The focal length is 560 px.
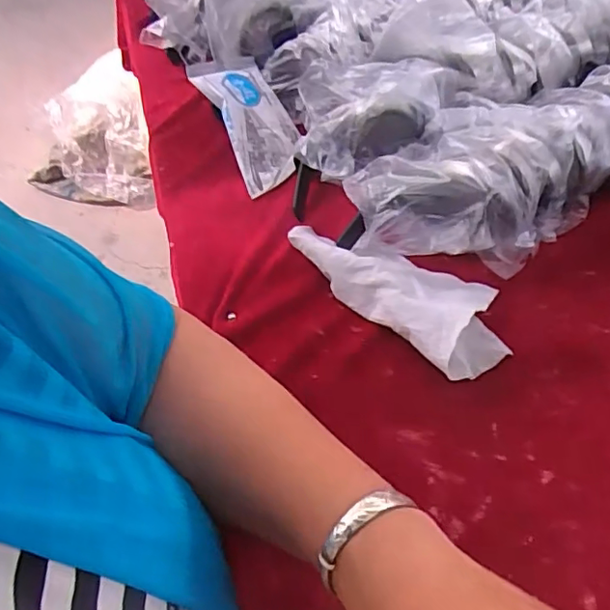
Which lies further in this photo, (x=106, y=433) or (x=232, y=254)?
(x=232, y=254)

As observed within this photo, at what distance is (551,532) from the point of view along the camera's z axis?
31.1cm

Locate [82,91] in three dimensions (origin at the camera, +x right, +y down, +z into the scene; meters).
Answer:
(-0.660, -0.634, 1.672)

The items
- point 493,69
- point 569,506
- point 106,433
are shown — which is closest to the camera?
point 106,433

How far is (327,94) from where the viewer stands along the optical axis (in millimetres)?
526

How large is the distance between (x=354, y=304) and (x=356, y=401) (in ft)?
0.259

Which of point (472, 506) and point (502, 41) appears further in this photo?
point (502, 41)

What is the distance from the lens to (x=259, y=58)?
0.620 metres

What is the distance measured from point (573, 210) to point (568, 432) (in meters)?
0.198

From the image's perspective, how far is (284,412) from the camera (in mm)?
282

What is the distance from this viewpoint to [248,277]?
45.2 centimetres

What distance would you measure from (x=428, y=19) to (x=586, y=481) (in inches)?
16.56

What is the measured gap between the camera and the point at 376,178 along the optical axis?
1.471ft

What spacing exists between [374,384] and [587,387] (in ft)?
0.452

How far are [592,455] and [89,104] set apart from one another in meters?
1.697

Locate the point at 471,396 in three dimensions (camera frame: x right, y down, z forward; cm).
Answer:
(10.9, 6.0, 36.9)

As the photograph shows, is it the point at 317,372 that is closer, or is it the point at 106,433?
the point at 106,433

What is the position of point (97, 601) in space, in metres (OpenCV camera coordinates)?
(-0.074, 0.106, 0.201)

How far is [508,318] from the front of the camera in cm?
40.4

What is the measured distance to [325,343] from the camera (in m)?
0.404

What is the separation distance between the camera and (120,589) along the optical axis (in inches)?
8.24

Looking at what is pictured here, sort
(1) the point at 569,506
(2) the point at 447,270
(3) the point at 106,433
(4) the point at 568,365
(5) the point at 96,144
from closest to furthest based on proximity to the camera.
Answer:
(3) the point at 106,433 < (1) the point at 569,506 < (4) the point at 568,365 < (2) the point at 447,270 < (5) the point at 96,144

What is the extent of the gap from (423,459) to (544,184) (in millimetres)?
226
